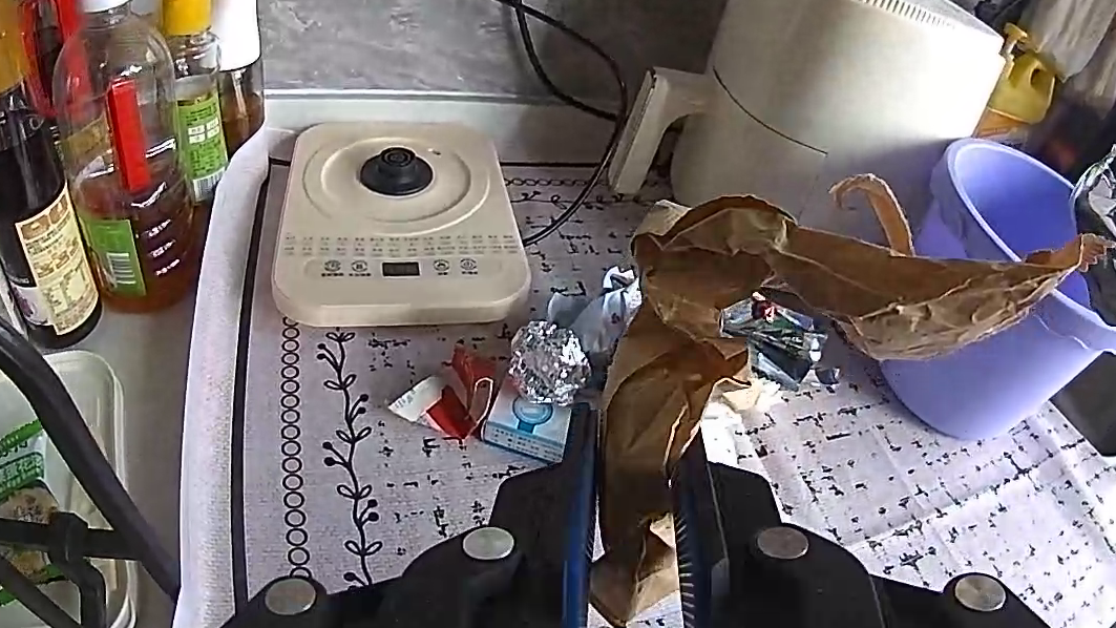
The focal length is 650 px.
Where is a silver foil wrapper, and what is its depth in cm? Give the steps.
Pixel: (550, 361)
Edges: (544, 402), (556, 324)
Size in the image = √((556 - 544)² + (402 - 324)²) = 79 px
Real size ≈ 4.3 cm
Depth = focal length × real size / size in the image = 650 × 4.3 / 79 = 35.4 cm
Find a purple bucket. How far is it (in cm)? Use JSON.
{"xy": [998, 205], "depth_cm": 47.4}
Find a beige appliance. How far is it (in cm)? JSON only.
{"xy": [398, 228], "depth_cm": 42.9}
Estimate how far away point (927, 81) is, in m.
0.400
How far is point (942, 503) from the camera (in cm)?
38.4
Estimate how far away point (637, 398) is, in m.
0.119
